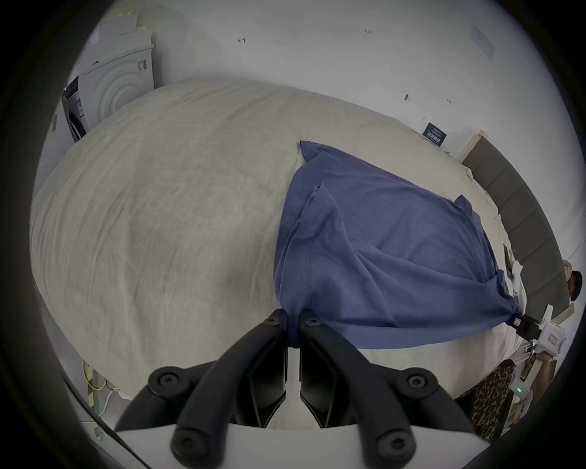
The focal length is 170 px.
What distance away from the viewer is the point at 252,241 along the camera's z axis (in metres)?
0.193

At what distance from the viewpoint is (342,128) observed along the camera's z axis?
0.419m

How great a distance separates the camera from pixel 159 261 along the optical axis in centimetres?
15.6

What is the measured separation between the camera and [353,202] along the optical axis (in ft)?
0.778

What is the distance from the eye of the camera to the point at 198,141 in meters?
0.271

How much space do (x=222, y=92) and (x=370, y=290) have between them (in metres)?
0.762

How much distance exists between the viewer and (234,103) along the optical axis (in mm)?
406

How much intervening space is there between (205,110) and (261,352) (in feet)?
1.779

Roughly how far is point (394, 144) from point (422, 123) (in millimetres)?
693

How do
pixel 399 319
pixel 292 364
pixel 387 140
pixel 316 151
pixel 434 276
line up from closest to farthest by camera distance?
pixel 292 364
pixel 399 319
pixel 434 276
pixel 316 151
pixel 387 140

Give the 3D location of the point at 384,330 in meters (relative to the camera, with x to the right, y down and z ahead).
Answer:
(0.096, 0.101, 0.149)

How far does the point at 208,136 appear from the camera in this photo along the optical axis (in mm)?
283

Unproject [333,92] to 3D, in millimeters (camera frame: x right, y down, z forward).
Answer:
(228, -812, 745)

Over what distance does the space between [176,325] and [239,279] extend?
83 mm

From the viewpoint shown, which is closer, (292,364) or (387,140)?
(292,364)

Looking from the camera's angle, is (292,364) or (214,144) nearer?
(292,364)

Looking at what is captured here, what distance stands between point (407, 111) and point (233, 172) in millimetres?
1124

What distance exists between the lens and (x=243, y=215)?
0.208 m

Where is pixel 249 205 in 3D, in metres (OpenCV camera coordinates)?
(-0.058, -0.039, 0.218)

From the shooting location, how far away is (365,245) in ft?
0.645

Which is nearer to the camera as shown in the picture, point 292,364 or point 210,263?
point 292,364

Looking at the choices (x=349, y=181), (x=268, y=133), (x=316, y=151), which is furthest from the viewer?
(x=268, y=133)

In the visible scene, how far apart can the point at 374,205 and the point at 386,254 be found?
86 mm
